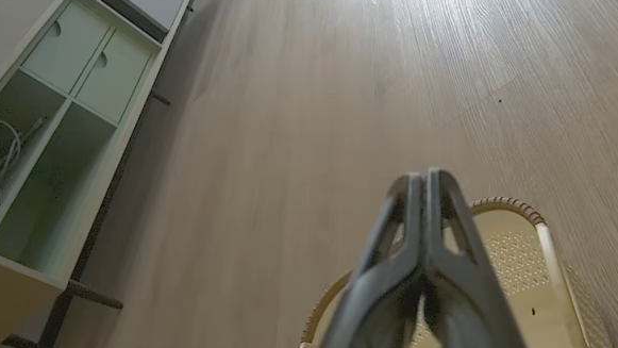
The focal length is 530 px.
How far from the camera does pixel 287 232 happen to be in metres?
1.040

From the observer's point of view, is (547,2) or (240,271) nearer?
(547,2)

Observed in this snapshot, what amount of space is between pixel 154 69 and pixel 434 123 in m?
1.300

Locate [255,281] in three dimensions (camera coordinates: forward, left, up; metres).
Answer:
(1.044, 0.091, -0.194)

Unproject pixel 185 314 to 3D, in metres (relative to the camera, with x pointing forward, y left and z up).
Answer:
(1.189, 0.240, -0.280)

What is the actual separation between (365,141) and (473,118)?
0.833ft

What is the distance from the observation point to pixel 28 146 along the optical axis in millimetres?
1571

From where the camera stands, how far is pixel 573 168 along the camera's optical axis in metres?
0.598

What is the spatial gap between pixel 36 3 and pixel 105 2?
1.339ft

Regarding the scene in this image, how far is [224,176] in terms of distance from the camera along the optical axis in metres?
1.411

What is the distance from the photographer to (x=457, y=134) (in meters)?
0.795

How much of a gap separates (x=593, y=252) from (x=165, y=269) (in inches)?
41.96

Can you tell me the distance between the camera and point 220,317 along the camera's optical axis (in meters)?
1.080

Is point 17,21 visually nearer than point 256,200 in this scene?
No

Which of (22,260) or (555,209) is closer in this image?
(555,209)

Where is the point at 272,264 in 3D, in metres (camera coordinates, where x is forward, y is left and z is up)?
(1.027, 0.060, -0.162)

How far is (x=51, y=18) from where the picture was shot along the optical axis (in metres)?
1.672

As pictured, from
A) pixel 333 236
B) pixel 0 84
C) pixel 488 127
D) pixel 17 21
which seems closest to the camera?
pixel 488 127

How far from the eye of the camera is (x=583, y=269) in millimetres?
534

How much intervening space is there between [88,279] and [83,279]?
39 mm

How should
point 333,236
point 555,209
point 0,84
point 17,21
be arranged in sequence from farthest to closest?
point 17,21 > point 0,84 > point 333,236 > point 555,209

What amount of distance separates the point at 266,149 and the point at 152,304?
1.403 ft

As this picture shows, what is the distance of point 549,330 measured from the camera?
20.05 inches
